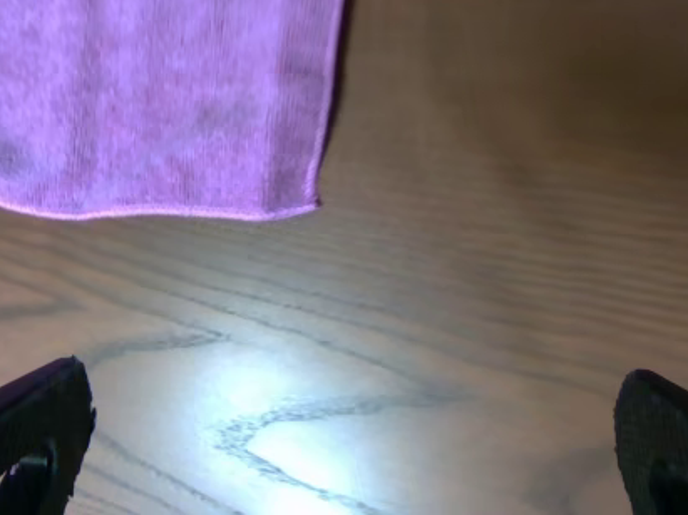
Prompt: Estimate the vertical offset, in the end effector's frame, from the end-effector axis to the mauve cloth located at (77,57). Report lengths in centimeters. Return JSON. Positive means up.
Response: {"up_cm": 2.9}

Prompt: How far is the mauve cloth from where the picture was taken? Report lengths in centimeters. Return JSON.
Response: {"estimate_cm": 27.4}

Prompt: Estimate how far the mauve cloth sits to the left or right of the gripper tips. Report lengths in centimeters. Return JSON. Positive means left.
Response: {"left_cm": 13.9}

